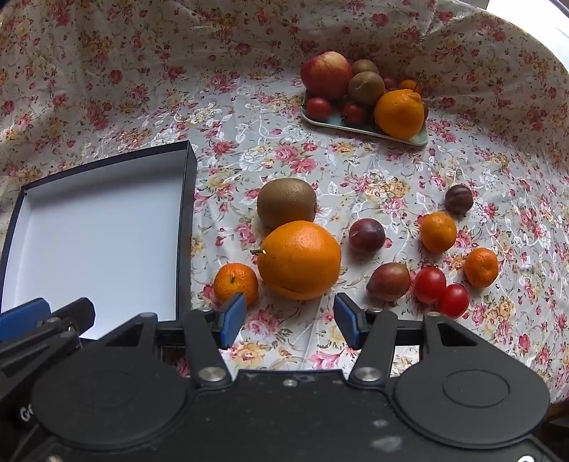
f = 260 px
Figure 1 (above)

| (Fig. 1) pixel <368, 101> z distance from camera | 310 mm |
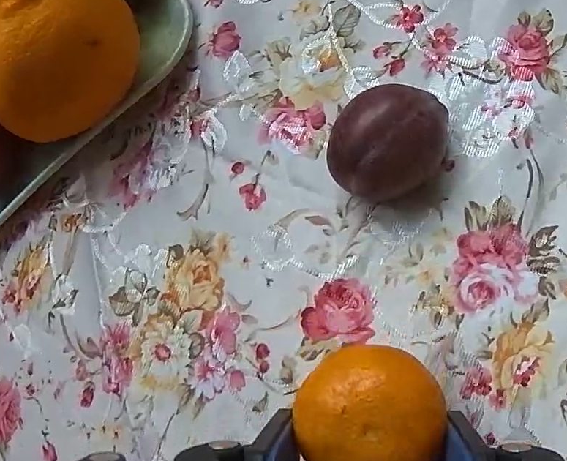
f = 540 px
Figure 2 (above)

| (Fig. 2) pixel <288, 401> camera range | 176 mm |
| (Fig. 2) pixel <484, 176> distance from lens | 169 mm |
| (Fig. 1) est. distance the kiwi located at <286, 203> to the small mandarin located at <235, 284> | 85 mm |
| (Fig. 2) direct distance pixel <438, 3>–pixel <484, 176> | 73 mm |
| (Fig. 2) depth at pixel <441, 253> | 171 mm |
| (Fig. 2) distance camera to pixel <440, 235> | 172 mm |
